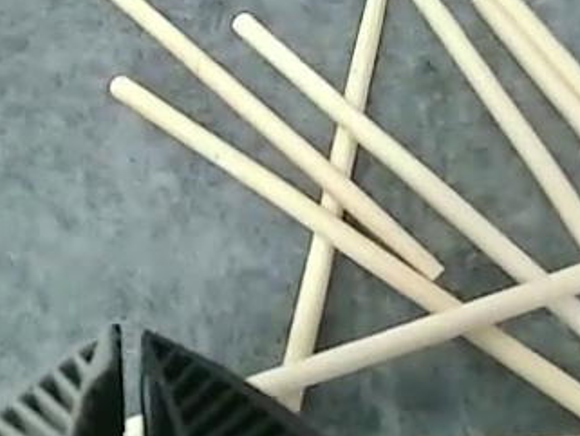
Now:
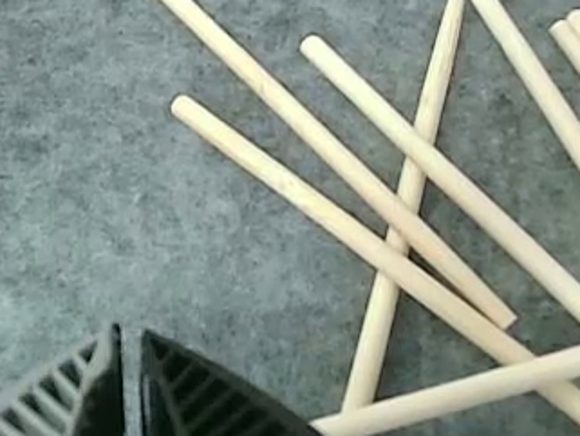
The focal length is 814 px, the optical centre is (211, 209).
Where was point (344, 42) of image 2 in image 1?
[275, 20]
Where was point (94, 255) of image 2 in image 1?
[41, 234]
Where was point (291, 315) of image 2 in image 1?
[233, 279]
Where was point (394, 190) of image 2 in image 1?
[327, 157]
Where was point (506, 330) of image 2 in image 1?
[435, 281]
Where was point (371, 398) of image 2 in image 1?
[310, 351]
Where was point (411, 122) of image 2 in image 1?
[341, 92]
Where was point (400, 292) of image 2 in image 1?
[335, 251]
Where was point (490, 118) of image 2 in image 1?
[417, 84]
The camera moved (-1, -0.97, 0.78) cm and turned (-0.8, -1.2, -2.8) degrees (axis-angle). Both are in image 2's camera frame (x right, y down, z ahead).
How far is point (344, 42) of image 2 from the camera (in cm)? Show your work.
In image 1: (275, 20)
Lens distortion: small
Without the rotation = (275, 20) rotated by (0.8, 1.2, 2.8) degrees = (302, 11)
Disparity in x = 302 - 344 = -42 px
Pixels from centre = 302 - 211 = 91 px
Depth = (focal length * move right - pixels from centre * move ahead) / disparity = (814 * (-1) - 91 * 0.78) / (-42) = (-814 - 70.98) / (-42) = -884.98 / (-42) = 21.1 cm
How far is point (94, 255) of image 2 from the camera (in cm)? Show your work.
In image 1: (41, 234)
Lens distortion: small
Without the rotation = (41, 234) rotated by (0.8, 1.2, 2.8) degrees = (58, 215)
Disparity in y = 215 - 255 = -40 px
Pixels from centre = 215 - 209 = 6 px
Depth = (focal length * move down - pixels from centre * move ahead) / disparity = (814 * (-0.97) - 6 * 0.78) / (-40) = (-789.58 - 4.68) / (-40) = -794.26 / (-40) = 19.9 cm
